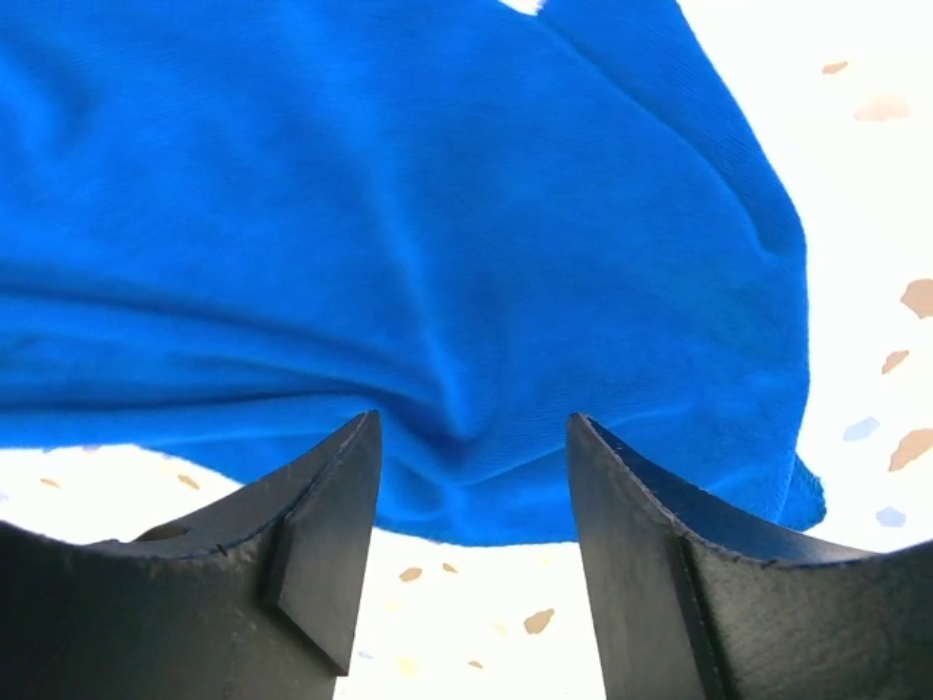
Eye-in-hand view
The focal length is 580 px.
Operator: Along the approach vector, what's the offset from the TCP to the plain royal-blue soft cloth towel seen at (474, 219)? No need to be exact. Write numbers in words.
Robot: Three inches.
